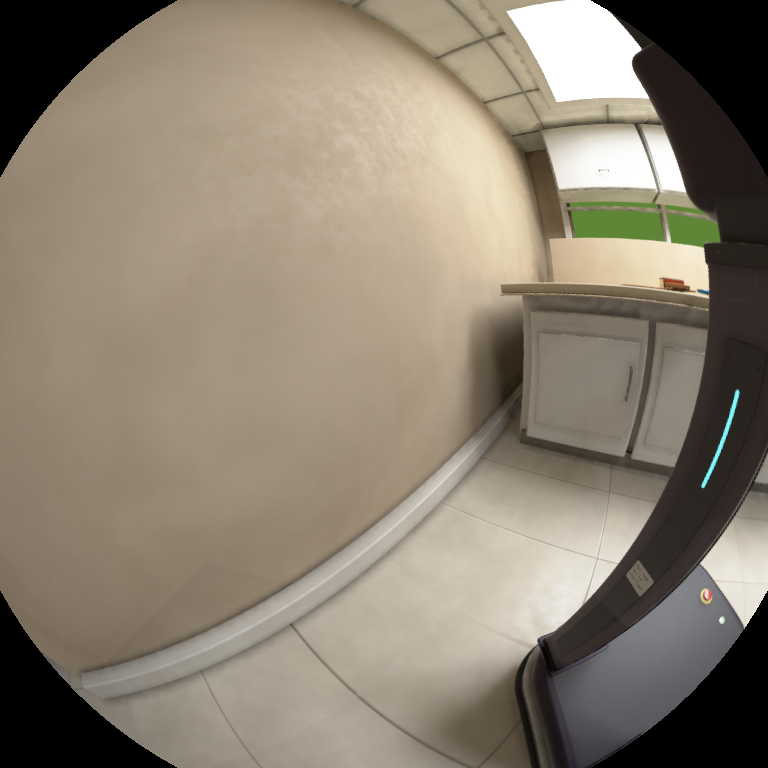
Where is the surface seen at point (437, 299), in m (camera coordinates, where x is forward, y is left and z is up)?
(0.965, -0.207, 0.326)

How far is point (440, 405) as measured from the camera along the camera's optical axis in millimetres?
1075

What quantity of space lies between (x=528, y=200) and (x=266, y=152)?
8.934ft

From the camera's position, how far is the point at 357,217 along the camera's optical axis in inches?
25.54

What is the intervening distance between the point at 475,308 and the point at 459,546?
106.4cm

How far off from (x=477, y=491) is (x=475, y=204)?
1472 mm

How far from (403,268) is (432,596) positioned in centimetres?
108.8

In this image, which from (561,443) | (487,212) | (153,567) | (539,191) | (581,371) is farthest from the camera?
(539,191)

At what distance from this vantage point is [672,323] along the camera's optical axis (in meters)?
0.594

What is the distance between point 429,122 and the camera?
0.797m

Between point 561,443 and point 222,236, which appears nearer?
point 222,236

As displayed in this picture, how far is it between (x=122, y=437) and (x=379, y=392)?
2.296ft

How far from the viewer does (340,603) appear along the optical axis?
65.3 centimetres

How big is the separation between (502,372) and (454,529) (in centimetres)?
105.4

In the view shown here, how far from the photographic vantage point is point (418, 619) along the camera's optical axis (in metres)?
0.573

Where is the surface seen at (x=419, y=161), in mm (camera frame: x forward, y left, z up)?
(790, -144, 901)

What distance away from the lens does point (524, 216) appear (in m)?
1.827

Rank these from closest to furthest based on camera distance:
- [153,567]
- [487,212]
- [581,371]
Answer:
1. [153,567]
2. [581,371]
3. [487,212]

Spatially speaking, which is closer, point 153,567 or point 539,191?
point 153,567

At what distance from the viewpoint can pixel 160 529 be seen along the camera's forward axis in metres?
0.373

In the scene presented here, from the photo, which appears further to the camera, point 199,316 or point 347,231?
point 347,231

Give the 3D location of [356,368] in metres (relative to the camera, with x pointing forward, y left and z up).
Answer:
(0.732, 0.077, 0.043)

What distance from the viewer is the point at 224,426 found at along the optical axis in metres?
0.489
